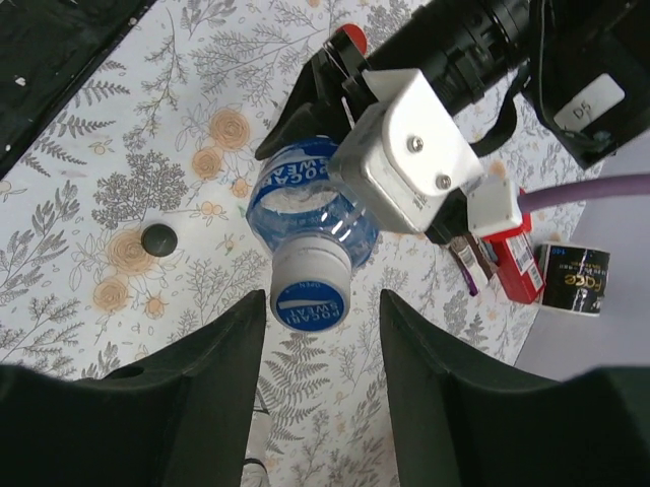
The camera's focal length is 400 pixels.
[request] For this image, determine the depth of the spot at (266, 50).
(A) 140.0 cm
(B) 40.1 cm
(C) 74.9 cm
[reply] B
[request] distance from camera to the spot at (604, 405)?
(A) 3.4 cm
(B) 1.7 cm
[reply] A
[request] Distance of the spot at (380, 287) from the lens?
(A) 12.4 cm
(B) 50.4 cm
(C) 25.0 cm
[reply] B
